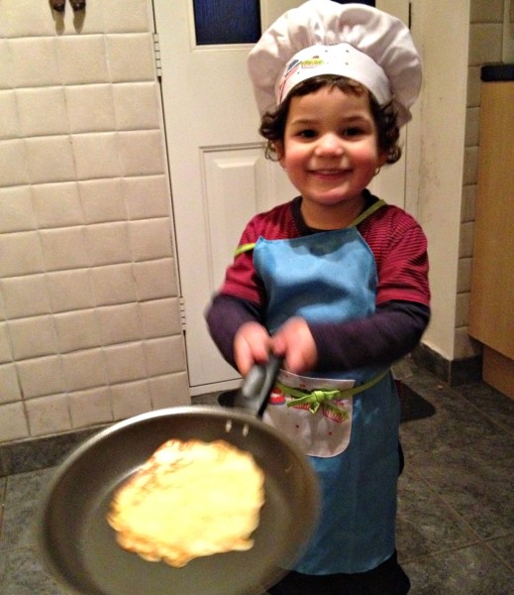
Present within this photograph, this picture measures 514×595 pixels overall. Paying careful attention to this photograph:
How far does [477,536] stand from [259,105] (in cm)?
101

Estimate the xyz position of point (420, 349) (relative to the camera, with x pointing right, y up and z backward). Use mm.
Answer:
(556, -177, -2064)

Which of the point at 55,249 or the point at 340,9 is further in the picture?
the point at 55,249

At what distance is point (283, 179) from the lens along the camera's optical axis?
1.84 meters

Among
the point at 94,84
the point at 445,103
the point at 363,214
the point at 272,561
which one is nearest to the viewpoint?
the point at 272,561

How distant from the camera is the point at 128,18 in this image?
139cm

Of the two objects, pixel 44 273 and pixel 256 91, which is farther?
pixel 44 273

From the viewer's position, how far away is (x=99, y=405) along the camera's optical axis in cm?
165

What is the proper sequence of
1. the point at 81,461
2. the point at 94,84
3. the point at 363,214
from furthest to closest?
the point at 94,84, the point at 363,214, the point at 81,461

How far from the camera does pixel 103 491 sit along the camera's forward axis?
726 mm

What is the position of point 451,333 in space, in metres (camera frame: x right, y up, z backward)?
(0.61, -0.11, -1.91)

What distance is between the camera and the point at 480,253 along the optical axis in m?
1.79

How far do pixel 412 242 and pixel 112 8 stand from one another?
968 millimetres

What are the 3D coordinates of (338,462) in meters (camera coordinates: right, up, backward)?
(0.12, -0.24, -0.89)

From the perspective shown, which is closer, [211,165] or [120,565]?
[120,565]

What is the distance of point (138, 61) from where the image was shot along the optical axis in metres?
1.42

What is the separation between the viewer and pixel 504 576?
1208mm

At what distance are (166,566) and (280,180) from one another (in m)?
1.38

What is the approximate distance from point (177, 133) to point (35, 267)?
0.55m

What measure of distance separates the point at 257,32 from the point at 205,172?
0.41 meters

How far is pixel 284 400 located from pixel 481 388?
48.0 inches

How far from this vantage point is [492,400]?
1.85 m

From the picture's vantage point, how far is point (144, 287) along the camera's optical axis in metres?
1.58
